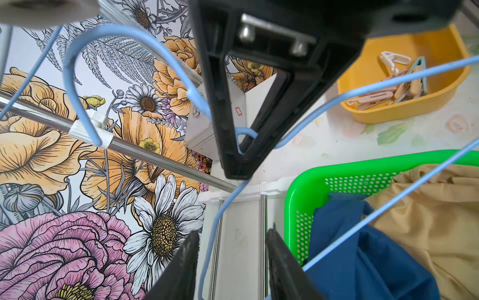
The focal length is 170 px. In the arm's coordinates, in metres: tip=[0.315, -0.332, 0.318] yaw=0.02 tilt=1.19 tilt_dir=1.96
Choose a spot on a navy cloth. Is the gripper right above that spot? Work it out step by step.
Navy cloth: pixel (368, 269)
Spot straight below the gripper: (325, 250)
Gap right in the image ≈ 0.032 m
Gap up in the image ≈ -0.017 m
Image right, in the arm's axes = (cos(yaw), sin(yaw)) = (cos(0.02), sin(0.02)) = (1.000, 0.020)
Image up, in the arm's axes = (-sin(yaw), cos(yaw)) = (-0.020, 1.000)
Move = gap right × image right + gap up × image up = 0.032 × (1.000, 0.020) + (-0.017) × (-0.020, 1.000) = (0.032, -0.016) m
Target = tip + move = (0.315, -0.332) + (0.032, -0.016) = (0.347, -0.348) m
Distance to move = √(0.032² + (-0.016)²) = 0.036 m
Lined up (within 0.02 m)? 0.036 ≥ 0.02, so no
